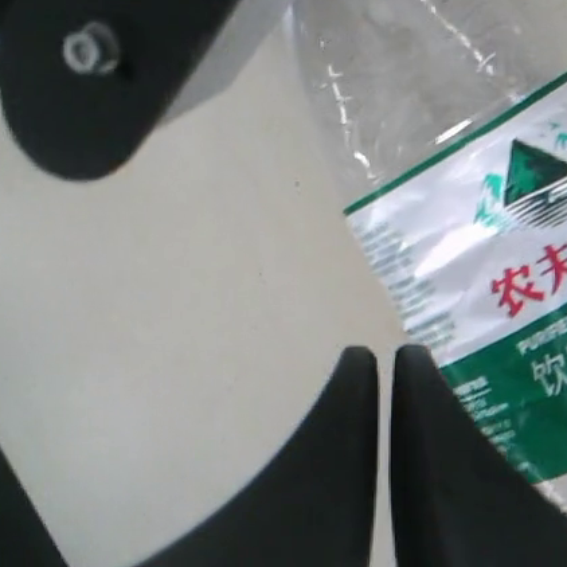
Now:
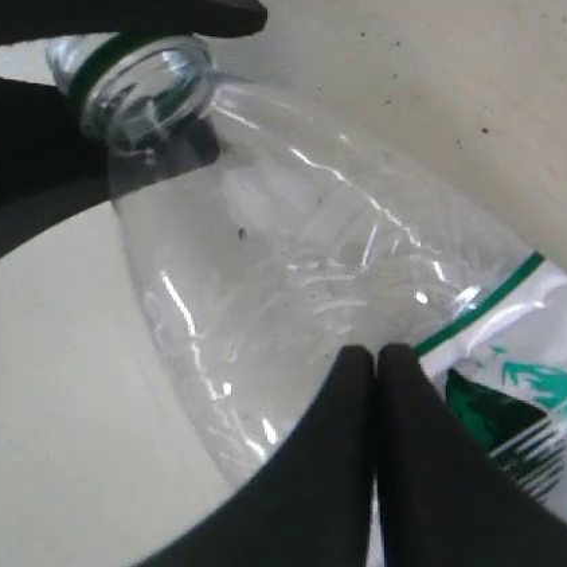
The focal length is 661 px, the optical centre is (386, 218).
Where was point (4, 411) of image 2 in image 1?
[124, 177]
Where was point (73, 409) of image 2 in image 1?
[191, 177]
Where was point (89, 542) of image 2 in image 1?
[184, 276]
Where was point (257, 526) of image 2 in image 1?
on the gripper
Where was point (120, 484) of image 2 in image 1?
[223, 232]
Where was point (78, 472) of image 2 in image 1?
[186, 224]
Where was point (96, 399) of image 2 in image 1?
[214, 171]
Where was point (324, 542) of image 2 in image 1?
on the gripper
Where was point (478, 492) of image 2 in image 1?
on the gripper
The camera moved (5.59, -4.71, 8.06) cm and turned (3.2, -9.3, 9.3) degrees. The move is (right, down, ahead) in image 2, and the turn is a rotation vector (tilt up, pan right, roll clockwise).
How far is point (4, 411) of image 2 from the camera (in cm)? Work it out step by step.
Same point in image 1: (124, 177)
Lens distortion: small
With the camera's turn undone = (124, 177) rotated by (-3.2, 9.3, -9.3) degrees = (241, 247)
Parallax in x = 241 - 4 = 237 px
Pixels from centre = 241 - 386 = -145 px
Depth = (focal length * move right - pixels from centre * move ahead) / parallax = (661 * 5.59 - (-145) * 8.06) / 237 = (3694.99 - (-1168.7)) / 237 = 4863.69 / 237 = 20.5 cm
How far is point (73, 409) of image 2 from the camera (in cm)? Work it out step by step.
Same point in image 1: (191, 177)
Lens distortion: small
With the camera's turn undone = (191, 177) rotated by (-3.2, 9.3, -9.3) degrees = (302, 237)
Parallax in x = 302 - 73 = 229 px
Pixels from centre = 302 - 386 = -84 px
Depth = (focal length * move right - pixels from centre * move ahead) / parallax = (661 * 5.59 - (-84) * 8.06) / 229 = (3694.99 - (-677.04)) / 229 = 4372.03 / 229 = 19.1 cm
